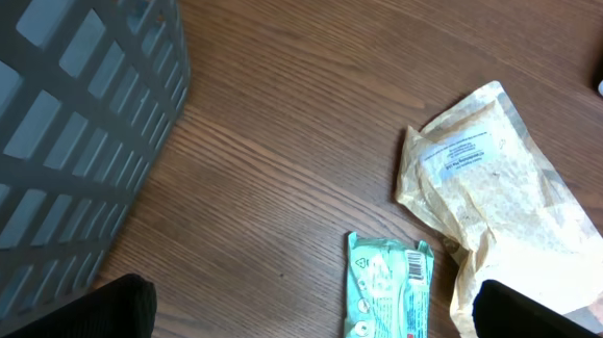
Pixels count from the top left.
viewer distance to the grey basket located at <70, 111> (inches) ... 5.9
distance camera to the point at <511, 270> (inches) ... 10.5
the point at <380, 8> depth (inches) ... 14.6
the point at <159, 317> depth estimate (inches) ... 11.4
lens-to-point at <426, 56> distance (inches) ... 14.3
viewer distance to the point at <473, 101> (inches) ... 12.9
